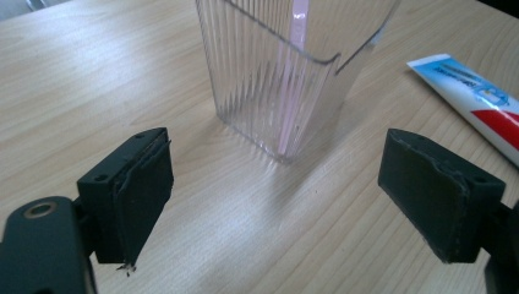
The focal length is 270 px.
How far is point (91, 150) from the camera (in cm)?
20.7
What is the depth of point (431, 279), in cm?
17.5
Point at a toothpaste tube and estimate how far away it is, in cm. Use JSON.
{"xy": [481, 102], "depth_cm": 23.3}
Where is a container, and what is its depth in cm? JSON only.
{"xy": [289, 47], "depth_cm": 12.4}
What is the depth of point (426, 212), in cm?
7.5
